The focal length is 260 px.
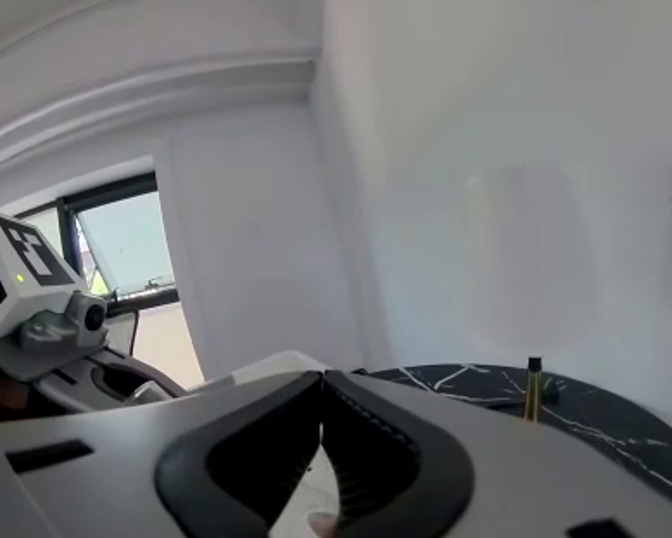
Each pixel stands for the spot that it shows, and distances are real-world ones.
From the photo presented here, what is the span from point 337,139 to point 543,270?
41.87 inches

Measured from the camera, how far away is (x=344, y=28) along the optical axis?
0.777 metres

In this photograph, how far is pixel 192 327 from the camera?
145.9cm

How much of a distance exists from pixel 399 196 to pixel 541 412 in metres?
0.684

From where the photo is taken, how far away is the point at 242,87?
3.906ft

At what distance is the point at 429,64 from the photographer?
0.499 meters

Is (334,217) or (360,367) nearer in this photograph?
(334,217)

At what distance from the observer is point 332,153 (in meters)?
1.292

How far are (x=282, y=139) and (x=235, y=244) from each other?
0.704 metres

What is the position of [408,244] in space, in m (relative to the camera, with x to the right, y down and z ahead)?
(0.240, -0.078, 0.846)

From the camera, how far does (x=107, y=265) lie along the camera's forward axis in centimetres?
153.0

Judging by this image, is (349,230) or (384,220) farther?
(349,230)

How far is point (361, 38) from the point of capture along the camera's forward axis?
2.316 ft

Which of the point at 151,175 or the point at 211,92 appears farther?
the point at 151,175

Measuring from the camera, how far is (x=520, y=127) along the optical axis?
362 mm

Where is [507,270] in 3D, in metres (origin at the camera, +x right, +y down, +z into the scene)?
(0.352, 0.009, 0.488)

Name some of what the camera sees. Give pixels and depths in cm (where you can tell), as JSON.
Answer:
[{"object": "worktop", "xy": [607, 438]}, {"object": "lamp stem", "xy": [532, 388], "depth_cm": 26.8}]

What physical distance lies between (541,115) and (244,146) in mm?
1492
